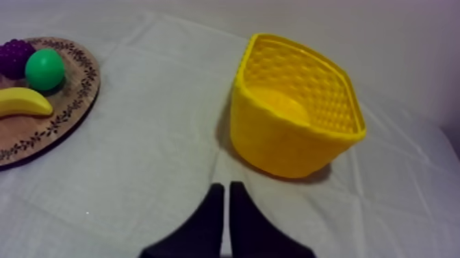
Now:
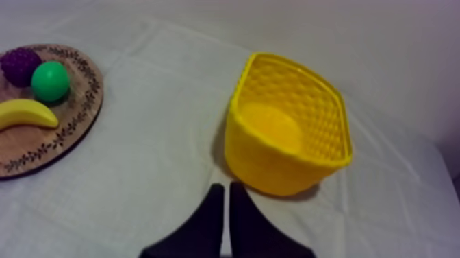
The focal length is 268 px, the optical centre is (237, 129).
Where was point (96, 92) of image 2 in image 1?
[93, 80]
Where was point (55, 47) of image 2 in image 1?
[50, 40]
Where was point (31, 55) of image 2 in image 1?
[26, 46]
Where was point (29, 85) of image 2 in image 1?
[23, 76]
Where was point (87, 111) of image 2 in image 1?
[83, 98]
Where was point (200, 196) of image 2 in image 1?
[207, 181]
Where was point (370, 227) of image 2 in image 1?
[386, 210]
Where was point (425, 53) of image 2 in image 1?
[425, 35]
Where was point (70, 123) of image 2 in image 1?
[65, 111]
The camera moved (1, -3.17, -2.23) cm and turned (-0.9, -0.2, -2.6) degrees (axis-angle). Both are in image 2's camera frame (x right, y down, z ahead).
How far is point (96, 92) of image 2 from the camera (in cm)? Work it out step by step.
Same point in image 1: (93, 80)
Lens distortion: too large to triangulate
Depth by eye: about 38.0 cm
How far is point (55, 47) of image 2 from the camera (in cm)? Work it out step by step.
Same point in image 1: (50, 40)
Lens distortion: too large to triangulate
Depth by eye: about 41.6 cm
